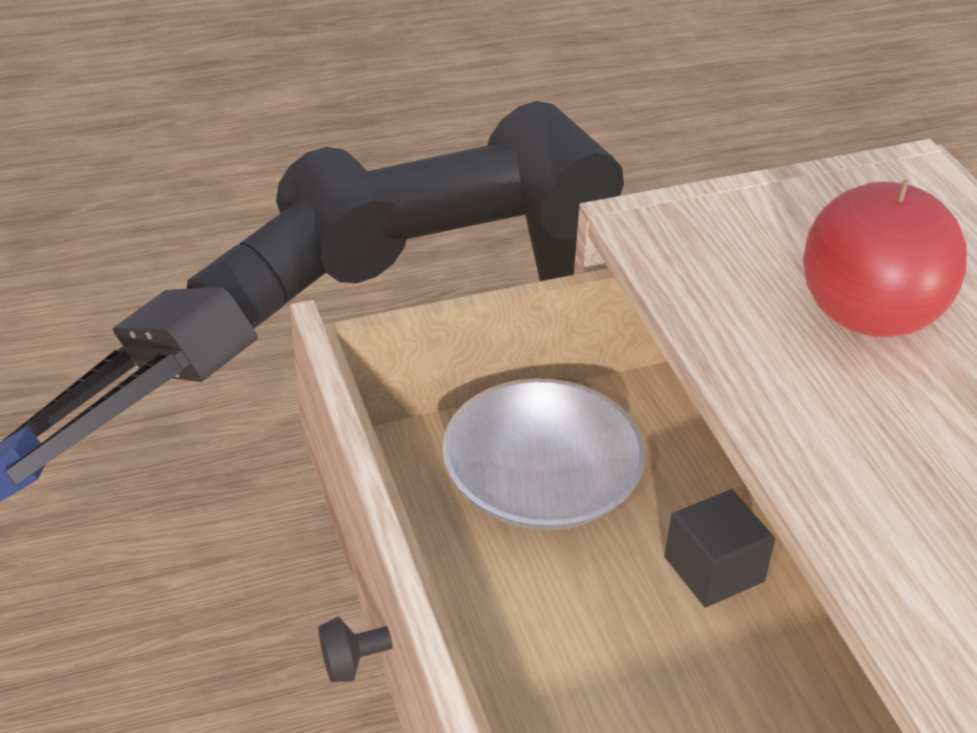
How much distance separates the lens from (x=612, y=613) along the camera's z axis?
0.661m

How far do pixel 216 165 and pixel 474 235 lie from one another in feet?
1.087

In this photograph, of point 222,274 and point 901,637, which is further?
point 222,274

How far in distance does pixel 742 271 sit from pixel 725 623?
0.562 feet

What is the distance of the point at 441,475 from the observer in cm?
72.3

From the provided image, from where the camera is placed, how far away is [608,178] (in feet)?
2.986

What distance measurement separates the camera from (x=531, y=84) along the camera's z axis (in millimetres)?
1812

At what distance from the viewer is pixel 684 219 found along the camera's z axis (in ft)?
2.374

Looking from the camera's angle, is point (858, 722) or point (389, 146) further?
point (389, 146)

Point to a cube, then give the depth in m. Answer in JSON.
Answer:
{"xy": [718, 547], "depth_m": 0.647}

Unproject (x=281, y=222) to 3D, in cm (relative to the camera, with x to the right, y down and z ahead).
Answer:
(-13.4, -9.3, 91.2)

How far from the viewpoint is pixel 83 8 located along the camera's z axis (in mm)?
1930

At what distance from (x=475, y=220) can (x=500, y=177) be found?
3.6 centimetres

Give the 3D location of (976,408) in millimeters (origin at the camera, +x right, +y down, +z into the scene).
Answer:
(217, 19, 625)

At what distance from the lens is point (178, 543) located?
1.237 meters

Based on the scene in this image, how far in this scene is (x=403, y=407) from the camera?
0.747 meters

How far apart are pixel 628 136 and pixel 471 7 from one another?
1.216ft

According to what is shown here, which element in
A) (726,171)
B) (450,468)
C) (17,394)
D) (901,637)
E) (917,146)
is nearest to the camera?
(901,637)
